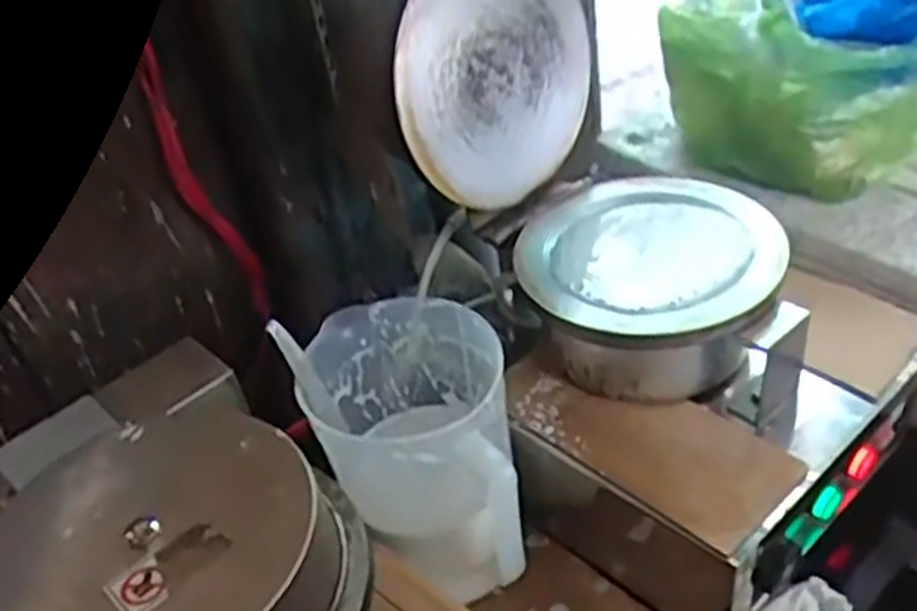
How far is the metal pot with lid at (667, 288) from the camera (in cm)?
68.2
